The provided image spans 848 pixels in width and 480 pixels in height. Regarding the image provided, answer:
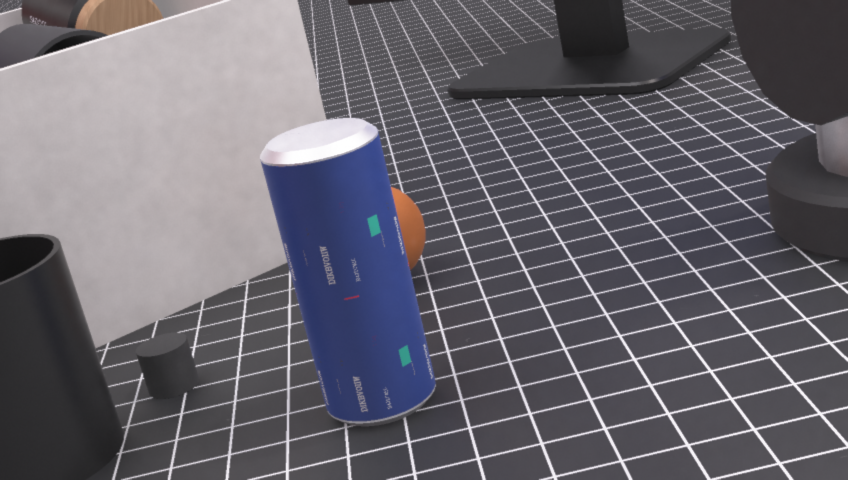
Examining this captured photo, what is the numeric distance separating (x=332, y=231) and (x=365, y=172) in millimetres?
29

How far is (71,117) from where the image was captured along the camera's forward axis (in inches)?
27.24

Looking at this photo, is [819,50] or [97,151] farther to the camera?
[97,151]

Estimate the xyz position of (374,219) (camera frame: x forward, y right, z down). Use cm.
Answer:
(53.0, -2.1, -0.9)

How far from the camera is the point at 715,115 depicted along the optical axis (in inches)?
35.31

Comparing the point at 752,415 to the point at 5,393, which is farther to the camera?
the point at 5,393

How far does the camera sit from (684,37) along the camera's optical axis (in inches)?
43.34

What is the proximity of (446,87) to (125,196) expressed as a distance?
493mm

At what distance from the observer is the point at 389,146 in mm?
1003

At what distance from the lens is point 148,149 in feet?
2.372

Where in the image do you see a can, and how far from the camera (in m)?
(349, 269), 0.531 m

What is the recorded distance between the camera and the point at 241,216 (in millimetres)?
767

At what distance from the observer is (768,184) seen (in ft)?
2.162

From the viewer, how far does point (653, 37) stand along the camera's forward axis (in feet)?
3.694

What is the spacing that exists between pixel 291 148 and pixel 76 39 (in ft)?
1.088

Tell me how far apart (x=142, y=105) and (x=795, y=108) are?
1.200ft

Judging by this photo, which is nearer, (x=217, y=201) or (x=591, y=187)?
(x=217, y=201)

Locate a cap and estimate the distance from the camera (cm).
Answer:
(167, 365), 63.0 cm

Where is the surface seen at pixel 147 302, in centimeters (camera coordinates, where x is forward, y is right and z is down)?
(73.8, -16.6, 3.8)
